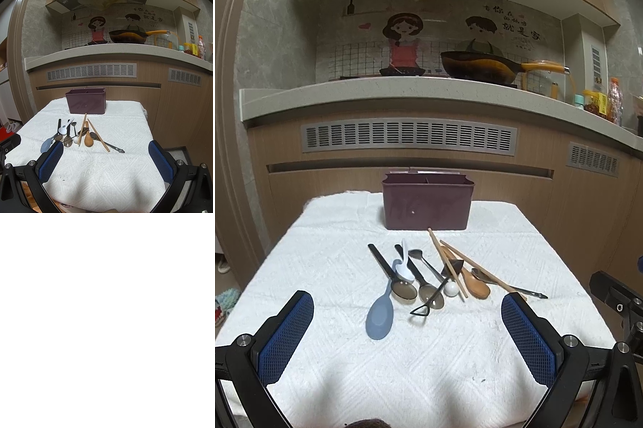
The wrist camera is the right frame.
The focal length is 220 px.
Query: Which sits in front relative to the camera, the wok seen at (478,67) or the wooden spoon seen at (476,285)?
A. the wooden spoon
B. the wok
Result: A. the wooden spoon
Query: Distance from the white towel-covered table seen at (333,361) to the blue-grey spoon seen at (380,316)?
A. 157 millimetres
B. 83 millimetres
Result: B. 83 millimetres
Query: Can you tell me whether the white towel-covered table seen at (333,361) or the kitchen counter seen at (370,94) is closer to the camera?
A. the kitchen counter
B. the white towel-covered table
Result: B. the white towel-covered table
